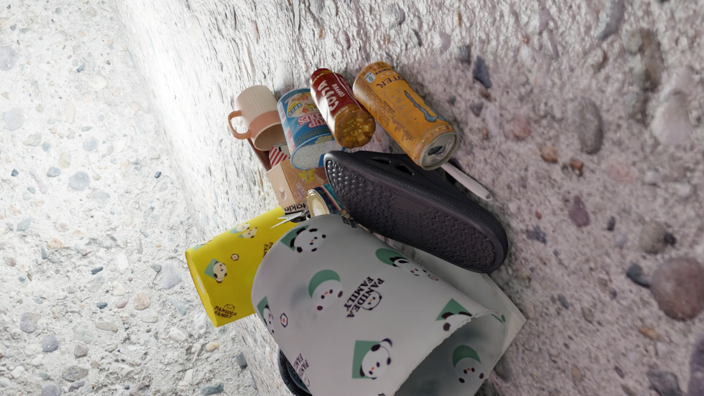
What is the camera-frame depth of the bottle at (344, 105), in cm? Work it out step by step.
Edge pixels: (313, 72), (366, 144)
True span parallel to the image plane: about 12.6 cm
Span in the image = sqrt((366 - 313)^2 + (144 - 72)^2) = 89 px
Focal length: about 500 px
Depth = focal length * true span / span in the image = 500 * 12.6 / 89 = 70.8 cm
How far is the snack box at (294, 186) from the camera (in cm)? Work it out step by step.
Edge pixels: (274, 194), (325, 171)
True span parallel to the image plane: about 10.0 cm
Span in the image = sqrt((325 - 274)^2 + (194 - 171)^2) = 56 px
Depth = focal length * true span / span in the image = 500 * 10.0 / 56 = 89.3 cm
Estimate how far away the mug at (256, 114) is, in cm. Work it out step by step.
Edge pixels: (259, 85), (259, 150)
True span parallel to the image plane: about 12.9 cm
Span in the image = 150 - 85 = 65 px
Depth = focal length * true span / span in the image = 500 * 12.9 / 65 = 99.2 cm
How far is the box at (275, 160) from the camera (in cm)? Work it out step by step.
Edge pixels: (276, 144), (295, 221)
True span parallel to the image plane: about 15.8 cm
Span in the image = sqrt((295 - 276)^2 + (221 - 144)^2) = 79 px
Depth = focal length * true span / span in the image = 500 * 15.8 / 79 = 100.0 cm
